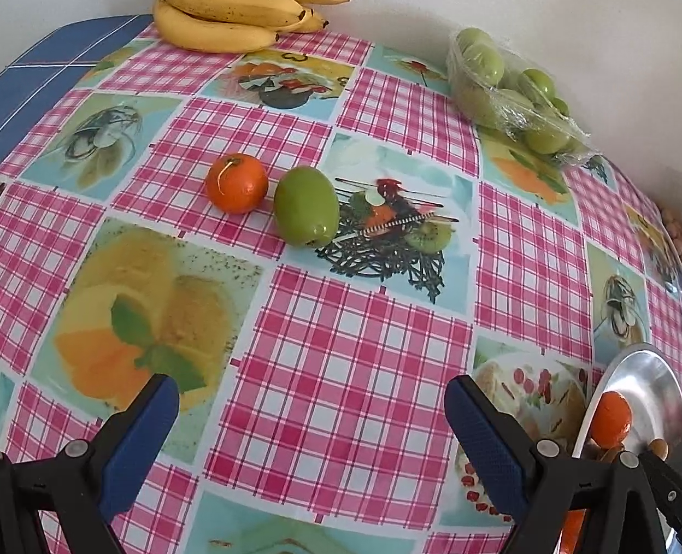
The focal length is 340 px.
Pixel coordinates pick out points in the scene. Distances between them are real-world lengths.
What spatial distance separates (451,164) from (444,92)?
5.14 inches

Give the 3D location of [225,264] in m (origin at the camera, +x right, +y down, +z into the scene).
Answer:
(-0.066, -0.007, 0.183)

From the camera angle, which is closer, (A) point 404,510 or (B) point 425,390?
(A) point 404,510

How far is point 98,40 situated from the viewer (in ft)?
0.937

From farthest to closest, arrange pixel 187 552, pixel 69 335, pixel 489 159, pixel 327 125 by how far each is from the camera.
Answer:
1. pixel 489 159
2. pixel 327 125
3. pixel 69 335
4. pixel 187 552

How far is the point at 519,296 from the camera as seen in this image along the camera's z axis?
0.707 ft

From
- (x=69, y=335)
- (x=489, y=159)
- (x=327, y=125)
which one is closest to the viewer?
(x=69, y=335)

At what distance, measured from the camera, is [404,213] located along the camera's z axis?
22.4 cm

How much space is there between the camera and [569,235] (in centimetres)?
25.5

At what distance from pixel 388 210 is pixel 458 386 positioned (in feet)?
0.474

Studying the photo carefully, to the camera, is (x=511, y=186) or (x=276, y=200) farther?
(x=511, y=186)

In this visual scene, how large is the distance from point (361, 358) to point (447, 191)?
145 millimetres

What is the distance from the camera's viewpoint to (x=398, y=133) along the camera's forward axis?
25.7 cm

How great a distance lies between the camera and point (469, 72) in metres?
0.246

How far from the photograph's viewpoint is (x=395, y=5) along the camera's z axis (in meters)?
0.300

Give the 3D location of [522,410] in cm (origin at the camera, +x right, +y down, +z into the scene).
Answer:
(11.8, 8.3, 18.0)

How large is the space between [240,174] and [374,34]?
30.8 cm

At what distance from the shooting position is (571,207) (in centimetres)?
27.1

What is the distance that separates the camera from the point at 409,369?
0.178 metres

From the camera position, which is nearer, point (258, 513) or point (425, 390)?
point (258, 513)

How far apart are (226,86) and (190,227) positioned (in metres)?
0.154

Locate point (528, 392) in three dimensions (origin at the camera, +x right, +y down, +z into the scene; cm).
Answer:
(12.4, 7.3, 18.5)

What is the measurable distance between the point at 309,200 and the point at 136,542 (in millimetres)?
209
